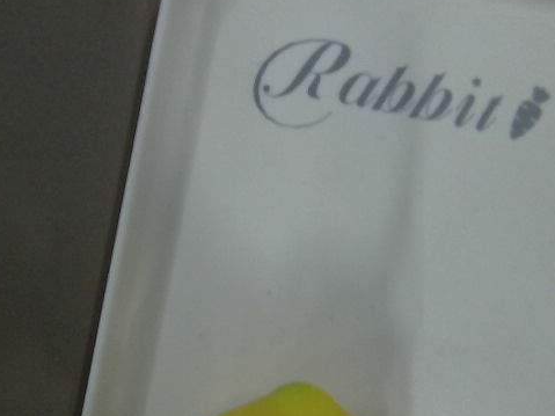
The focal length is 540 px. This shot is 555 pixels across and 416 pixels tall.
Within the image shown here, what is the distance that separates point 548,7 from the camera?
0.558 ft

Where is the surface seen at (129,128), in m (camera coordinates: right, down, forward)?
(-0.045, -0.024, 0.162)

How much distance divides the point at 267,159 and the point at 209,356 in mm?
62

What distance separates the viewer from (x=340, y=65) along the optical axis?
16.5 cm

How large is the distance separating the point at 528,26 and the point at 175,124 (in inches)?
4.38

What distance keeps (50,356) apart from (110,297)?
2.7cm

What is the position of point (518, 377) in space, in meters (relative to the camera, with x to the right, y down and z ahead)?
(0.073, 0.051, 0.166)

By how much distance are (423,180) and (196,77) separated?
0.247 feet

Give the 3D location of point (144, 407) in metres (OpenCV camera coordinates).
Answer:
(-0.040, 0.060, 0.159)

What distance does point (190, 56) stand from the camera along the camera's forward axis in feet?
0.530

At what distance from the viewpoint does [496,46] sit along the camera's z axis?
0.169m

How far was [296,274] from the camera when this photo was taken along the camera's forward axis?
163 mm

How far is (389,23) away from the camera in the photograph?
0.167 m

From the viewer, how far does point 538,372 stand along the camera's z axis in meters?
0.166

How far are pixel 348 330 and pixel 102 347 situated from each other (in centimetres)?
7.4

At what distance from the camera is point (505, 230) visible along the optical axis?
0.549 ft

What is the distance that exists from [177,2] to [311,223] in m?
0.076

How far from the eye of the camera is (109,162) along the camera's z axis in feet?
0.529
